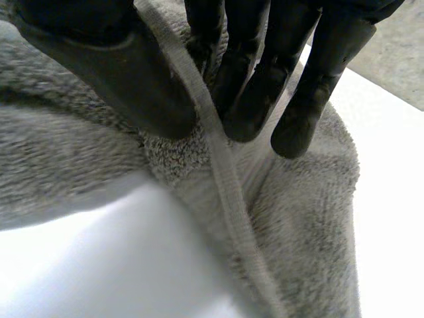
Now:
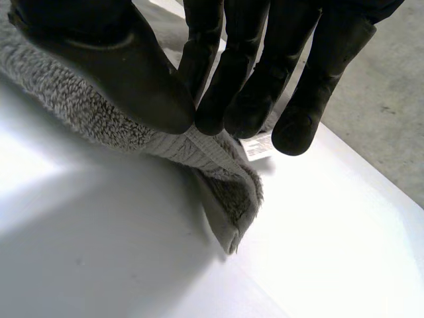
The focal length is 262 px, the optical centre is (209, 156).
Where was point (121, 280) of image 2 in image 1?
out of view
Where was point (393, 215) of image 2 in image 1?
out of view
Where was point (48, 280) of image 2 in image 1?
out of view
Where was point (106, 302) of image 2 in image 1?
out of view
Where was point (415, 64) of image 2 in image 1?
out of view
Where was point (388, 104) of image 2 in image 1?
out of view
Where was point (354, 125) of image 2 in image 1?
out of view
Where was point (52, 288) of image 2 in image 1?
out of view
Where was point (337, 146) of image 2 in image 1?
out of view
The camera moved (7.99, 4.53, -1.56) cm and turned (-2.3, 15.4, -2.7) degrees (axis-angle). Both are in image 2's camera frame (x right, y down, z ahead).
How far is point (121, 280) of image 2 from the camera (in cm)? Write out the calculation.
Match in image 1: out of view, so can't triangulate
Estimated depth ≈ 16.1 cm
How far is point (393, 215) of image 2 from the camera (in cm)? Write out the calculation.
Match in image 1: out of view, so can't triangulate
Estimated depth ≈ 45.3 cm
